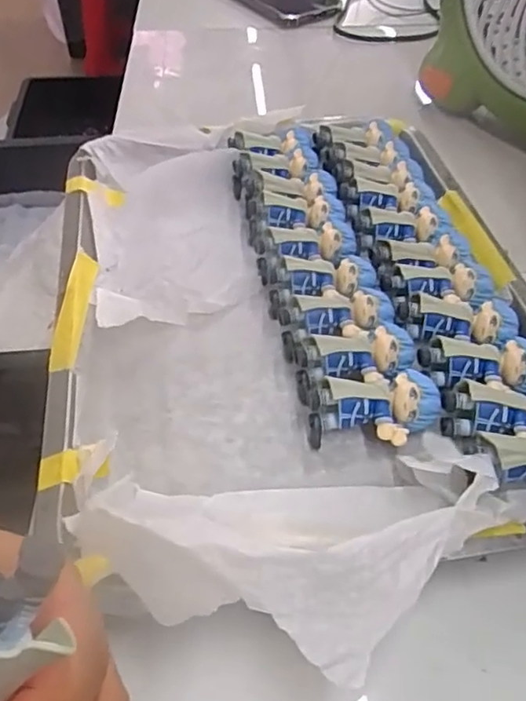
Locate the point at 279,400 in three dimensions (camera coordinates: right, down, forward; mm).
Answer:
(9, 25, 319)

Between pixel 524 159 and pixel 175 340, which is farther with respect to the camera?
pixel 524 159

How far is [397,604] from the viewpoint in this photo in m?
0.207

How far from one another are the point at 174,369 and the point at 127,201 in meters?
0.152

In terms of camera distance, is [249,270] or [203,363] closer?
[203,363]

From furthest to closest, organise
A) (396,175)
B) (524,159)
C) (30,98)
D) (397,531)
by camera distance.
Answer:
(30,98) → (524,159) → (396,175) → (397,531)

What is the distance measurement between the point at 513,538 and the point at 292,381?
12.9cm

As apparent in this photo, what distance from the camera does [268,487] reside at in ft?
0.925

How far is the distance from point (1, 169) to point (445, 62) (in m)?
0.627

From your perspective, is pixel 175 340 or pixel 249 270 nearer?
pixel 175 340

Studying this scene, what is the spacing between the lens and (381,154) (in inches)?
16.80

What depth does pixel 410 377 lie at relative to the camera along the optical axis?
29.6 cm

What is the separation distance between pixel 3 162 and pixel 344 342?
0.718m

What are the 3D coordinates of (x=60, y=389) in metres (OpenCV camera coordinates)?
(-0.100, 0.019, 0.304)

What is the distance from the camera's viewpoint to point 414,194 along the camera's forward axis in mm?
397

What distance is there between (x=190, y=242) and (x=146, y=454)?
160 millimetres

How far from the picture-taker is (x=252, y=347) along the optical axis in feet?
1.132

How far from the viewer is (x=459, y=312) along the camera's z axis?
12.64 inches

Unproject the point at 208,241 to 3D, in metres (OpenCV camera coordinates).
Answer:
(-0.036, -0.072, 0.402)

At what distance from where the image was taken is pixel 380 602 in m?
0.207

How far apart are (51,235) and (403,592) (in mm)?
679

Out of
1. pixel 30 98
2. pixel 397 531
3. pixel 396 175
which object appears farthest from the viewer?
pixel 30 98

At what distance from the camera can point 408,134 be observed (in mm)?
451
